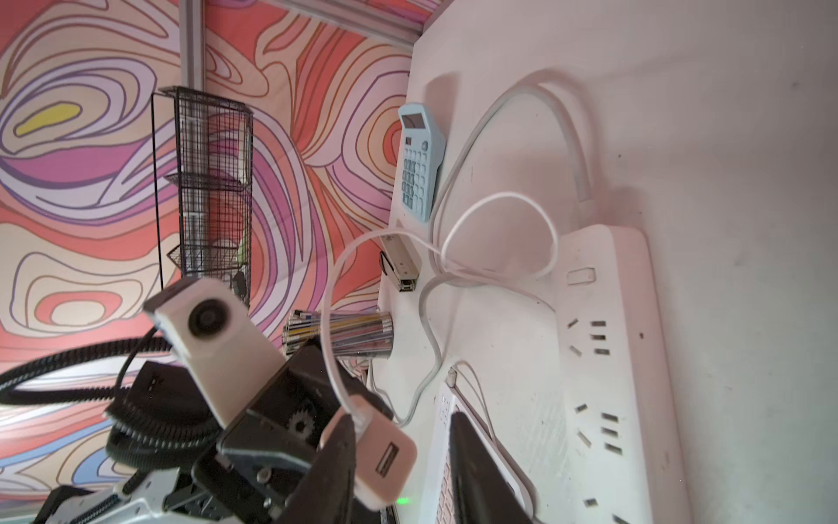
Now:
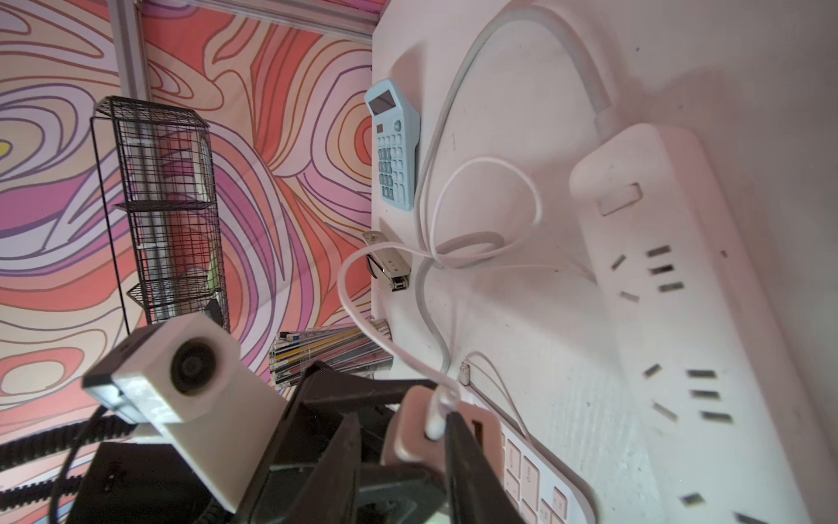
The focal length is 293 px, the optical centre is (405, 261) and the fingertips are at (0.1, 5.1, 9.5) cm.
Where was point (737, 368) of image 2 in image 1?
[631, 418]
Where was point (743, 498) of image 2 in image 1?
[619, 506]
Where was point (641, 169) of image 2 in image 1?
[597, 259]
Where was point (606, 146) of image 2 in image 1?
[578, 233]
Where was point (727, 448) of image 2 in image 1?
[616, 471]
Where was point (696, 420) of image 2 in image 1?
[602, 449]
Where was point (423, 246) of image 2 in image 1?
[432, 258]
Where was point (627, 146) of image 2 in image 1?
[591, 238]
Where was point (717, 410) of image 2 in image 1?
[615, 444]
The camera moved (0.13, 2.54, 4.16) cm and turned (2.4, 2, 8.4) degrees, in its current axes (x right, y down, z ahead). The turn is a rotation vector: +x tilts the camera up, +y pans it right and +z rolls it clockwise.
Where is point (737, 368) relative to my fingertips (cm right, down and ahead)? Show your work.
Same point in image 1: (631, 418)
Lens distortion: small
Without the rotation = (631, 418) rotated by (-2.4, -2, -8.4) degrees = (641, 395)
Shift in x = 641 − 737 = -96 px
Pixels from centre = 641 − 405 = 236 px
Depth = (focal length × move right − pixels from centre × move ahead) ÷ shift = (293 × 0.13 − 236 × 4.16) ÷ (-96) = (38.09 − 981.76) ÷ (-96) = -943.67 ÷ (-96) = 9.8 cm
Right of the camera ≈ 11.2 cm
Down from the camera ≈ 3.4 cm
From the fingertips = (right, down, depth) − fingertips = (11.2, 3.4, 9.8) − (0.1, 5.1, 9.5) = (11.1, -1.7, 0.3) cm
Would closing now pinch that exact spot? no
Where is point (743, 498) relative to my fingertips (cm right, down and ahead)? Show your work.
Same point in image 1: (619, 506)
Lens distortion: small
Without the rotation = (619, 506) rotated by (-2.4, -2, -8.4) degrees = (645, 487)
Shift in x = 645 − 743 = -98 px
Pixels from centre = 645 − 405 = 240 px
Depth = (focal length × move right − pixels from centre × move ahead) ÷ shift = (293 × 0.13 − 240 × 4.16) ÷ (-98) = (38.09 − 998.4) ÷ (-98) = -960.31 ÷ (-98) = 9.8 cm
Right of the camera ≈ 11.4 cm
Down from the camera ≈ 7.4 cm
From the fingertips = (right, down, depth) − fingertips = (11.4, 7.4, 9.8) − (0.1, 5.1, 9.5) = (11.3, 2.3, 0.3) cm
Would closing now pinch that exact spot? no
